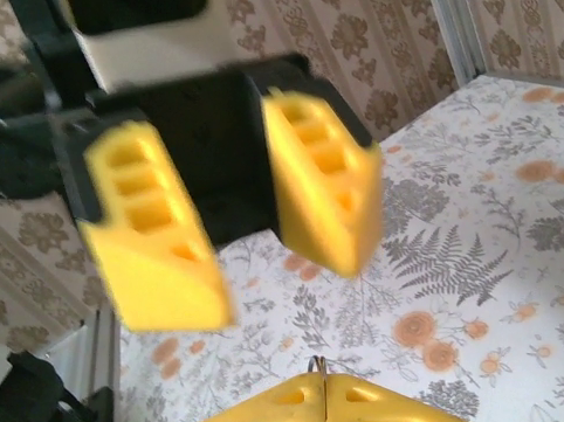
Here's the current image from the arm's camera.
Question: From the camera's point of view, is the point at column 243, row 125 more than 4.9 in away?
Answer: Yes.

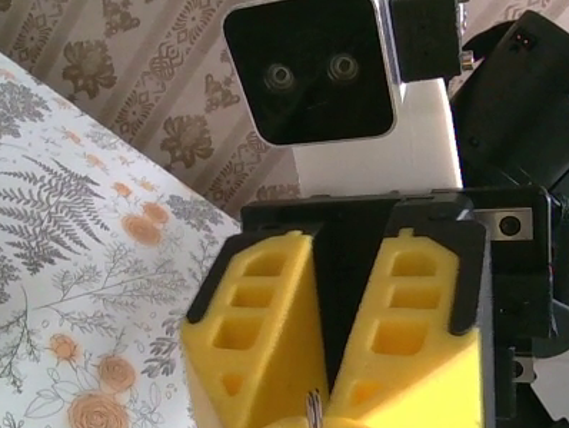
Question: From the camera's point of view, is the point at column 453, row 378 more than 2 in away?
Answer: Yes.

